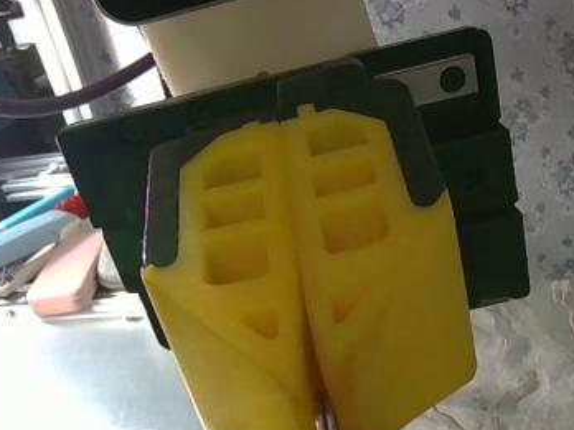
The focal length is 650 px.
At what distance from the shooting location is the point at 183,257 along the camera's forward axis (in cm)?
10.3

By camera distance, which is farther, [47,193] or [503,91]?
[47,193]

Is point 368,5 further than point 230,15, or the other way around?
point 368,5

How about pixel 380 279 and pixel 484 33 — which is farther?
pixel 484 33

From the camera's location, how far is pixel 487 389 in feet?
1.769

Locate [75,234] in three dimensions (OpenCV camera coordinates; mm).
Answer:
(-287, 29, 909)

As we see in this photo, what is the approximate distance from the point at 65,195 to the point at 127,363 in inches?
17.76

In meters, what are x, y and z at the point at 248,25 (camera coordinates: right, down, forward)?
(-0.008, -0.043, 0.153)

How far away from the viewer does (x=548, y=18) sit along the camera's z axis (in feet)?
1.989

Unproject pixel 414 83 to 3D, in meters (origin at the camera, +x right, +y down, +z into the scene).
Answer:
(0.030, -0.031, 0.152)

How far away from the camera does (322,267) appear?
3.70 inches

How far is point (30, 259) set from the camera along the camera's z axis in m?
0.872

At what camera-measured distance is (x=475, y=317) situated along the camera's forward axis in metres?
0.633

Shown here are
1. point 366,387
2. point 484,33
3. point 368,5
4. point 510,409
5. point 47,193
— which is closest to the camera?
point 366,387

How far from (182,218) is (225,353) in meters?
0.029

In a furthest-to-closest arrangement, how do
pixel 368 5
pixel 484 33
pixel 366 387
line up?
pixel 368 5 > pixel 484 33 > pixel 366 387

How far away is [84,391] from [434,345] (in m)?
0.613

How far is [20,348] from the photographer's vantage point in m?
0.733

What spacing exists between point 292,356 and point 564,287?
63.4 centimetres

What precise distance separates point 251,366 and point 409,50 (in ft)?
0.303

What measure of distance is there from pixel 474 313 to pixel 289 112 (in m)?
0.554

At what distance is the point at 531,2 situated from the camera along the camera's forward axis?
0.602 m

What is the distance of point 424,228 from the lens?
0.316ft
